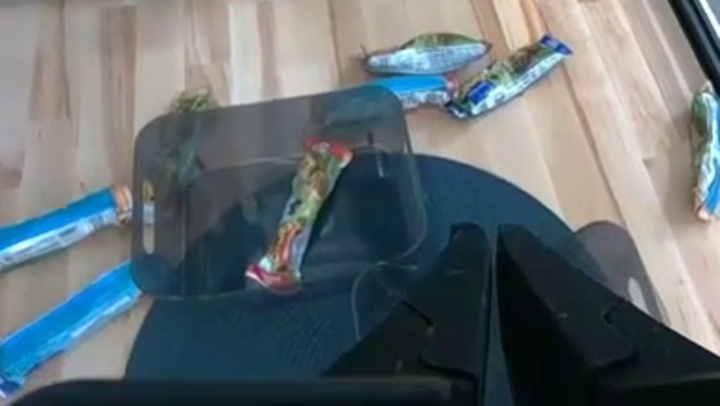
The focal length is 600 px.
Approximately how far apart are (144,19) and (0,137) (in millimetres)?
163

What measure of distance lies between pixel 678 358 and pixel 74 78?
61.3 cm

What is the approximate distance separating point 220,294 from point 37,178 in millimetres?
195

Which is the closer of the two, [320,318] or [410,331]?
[410,331]

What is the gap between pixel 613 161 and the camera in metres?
0.51

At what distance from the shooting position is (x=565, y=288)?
0.251 ft

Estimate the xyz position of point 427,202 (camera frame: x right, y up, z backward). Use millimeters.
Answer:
(58, 1, -507)

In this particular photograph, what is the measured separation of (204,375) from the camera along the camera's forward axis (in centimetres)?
46.6

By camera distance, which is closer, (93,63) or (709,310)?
(709,310)

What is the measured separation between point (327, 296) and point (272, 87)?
0.670 feet

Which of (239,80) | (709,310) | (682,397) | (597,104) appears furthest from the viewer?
(239,80)

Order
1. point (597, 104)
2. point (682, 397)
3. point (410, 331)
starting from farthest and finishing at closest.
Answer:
point (597, 104) → point (410, 331) → point (682, 397)

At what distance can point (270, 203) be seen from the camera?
51.1 centimetres

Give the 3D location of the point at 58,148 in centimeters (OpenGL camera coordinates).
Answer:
(-25.5, 4.8, -55.4)

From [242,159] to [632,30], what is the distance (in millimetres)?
396

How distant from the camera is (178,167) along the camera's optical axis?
0.51 metres

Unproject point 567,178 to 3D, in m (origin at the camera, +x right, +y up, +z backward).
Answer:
(0.181, 0.021, -0.507)

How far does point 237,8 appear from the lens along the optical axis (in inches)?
23.81

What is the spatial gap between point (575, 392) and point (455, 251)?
31 millimetres

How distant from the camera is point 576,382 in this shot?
64mm

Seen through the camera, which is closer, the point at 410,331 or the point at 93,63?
the point at 410,331

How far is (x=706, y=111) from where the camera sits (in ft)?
1.62

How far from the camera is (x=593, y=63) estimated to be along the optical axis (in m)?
0.55
